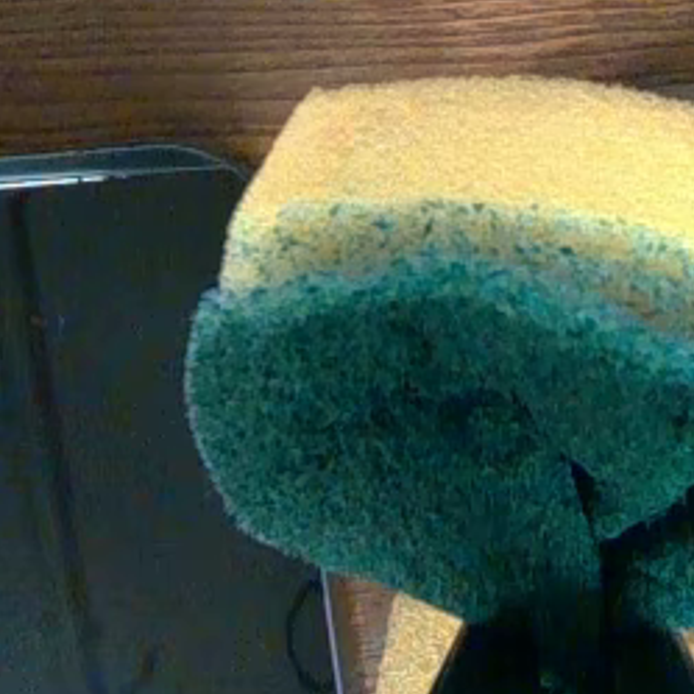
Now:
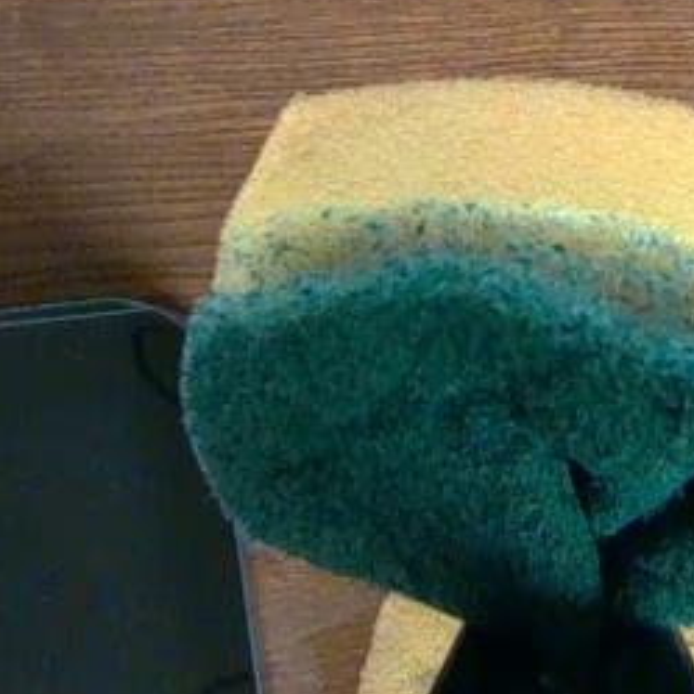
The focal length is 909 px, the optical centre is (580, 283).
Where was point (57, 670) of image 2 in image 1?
[133, 539]
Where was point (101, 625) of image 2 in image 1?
[176, 498]
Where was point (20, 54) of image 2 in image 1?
out of view
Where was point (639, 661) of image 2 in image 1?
on the gripper
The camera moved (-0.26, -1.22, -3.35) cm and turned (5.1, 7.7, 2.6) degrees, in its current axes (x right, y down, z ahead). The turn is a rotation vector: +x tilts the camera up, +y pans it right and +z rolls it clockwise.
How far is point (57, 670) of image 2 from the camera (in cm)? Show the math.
Match in image 1: (133, 539)
Lens distortion: too large to triangulate
Estimated depth ~ 26.4 cm
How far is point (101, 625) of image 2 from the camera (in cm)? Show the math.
Match in image 1: (176, 498)
Lens distortion: small
Without the rotation = (176, 498) rotated by (-5.1, -7.7, -2.6) degrees = (19, 628)
Disparity in x = 19 - 101 = -82 px
Pixels from centre = 19 - 580 = -561 px
Depth = (focal length * move right - pixels from centre * move ahead) / disparity = (909 * (-0.26) - (-561) * (-3.35)) / (-82) = (-236.34 - 1879.35) / (-82) = -2115.69 / (-82) = 25.8 cm
